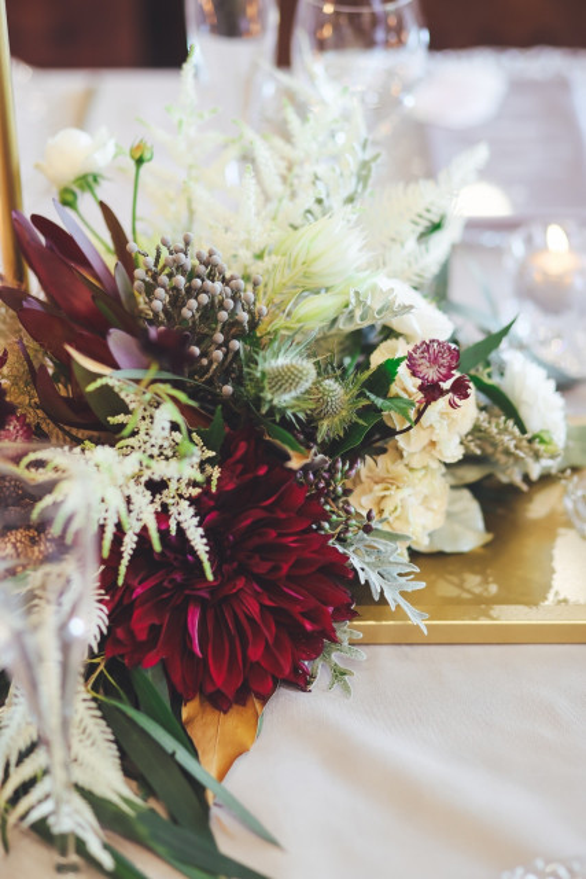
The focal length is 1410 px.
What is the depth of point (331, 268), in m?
0.669
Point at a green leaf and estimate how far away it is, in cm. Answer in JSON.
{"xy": [195, 769], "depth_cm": 60.9}
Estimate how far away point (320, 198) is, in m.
0.738
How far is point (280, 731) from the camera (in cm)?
65.1
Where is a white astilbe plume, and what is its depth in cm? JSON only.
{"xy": [135, 477], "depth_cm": 63.5}
